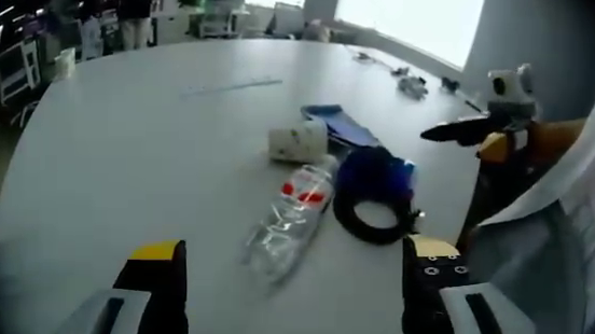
(1) the white cup @ x=296, y=140, width
Solution: 5.8 cm.
(2) Please tell me how long the white cup @ x=296, y=140 is.
Solution: 8.2 cm.
(3) What's the distance between the white table @ x=135, y=159 and the thin pale strip @ x=234, y=86?
Solution: 33.5 cm.
